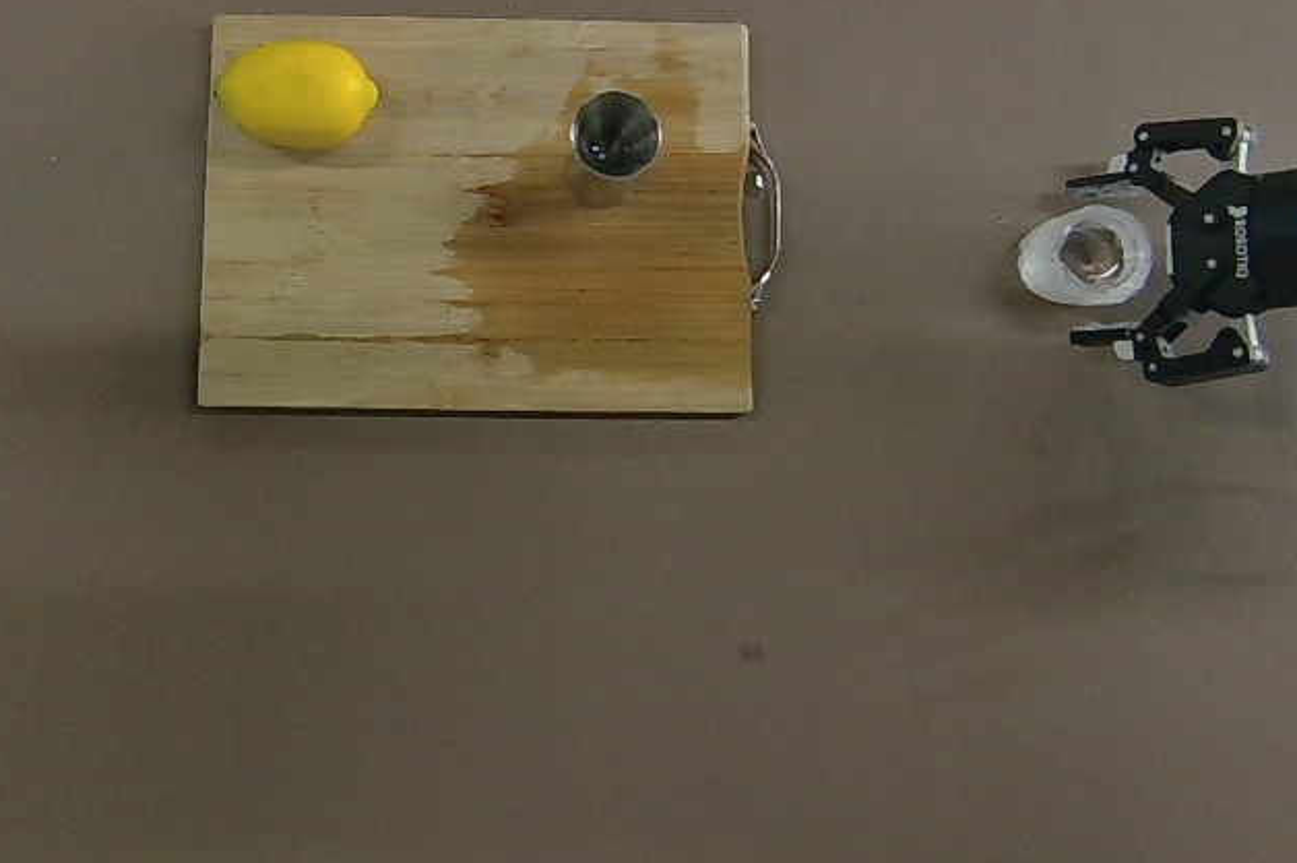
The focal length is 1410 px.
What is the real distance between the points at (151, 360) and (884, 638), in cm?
47.6
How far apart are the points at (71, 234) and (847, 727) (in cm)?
56.3
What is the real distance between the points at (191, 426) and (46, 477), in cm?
9.3
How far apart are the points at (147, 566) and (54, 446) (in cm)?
9.2
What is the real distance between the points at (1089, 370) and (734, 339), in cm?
22.5
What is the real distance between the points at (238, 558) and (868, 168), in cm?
45.8
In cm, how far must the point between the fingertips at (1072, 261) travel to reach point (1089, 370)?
7.0
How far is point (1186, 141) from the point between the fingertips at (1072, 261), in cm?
9.7
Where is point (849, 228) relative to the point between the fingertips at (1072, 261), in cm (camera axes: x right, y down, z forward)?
-13.1, -2.1, 2.2
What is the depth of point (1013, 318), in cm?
88.3
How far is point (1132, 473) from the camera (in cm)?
86.4
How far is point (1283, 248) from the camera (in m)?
0.74
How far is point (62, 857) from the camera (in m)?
0.83
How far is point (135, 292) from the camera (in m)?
0.88
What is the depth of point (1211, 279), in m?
0.79
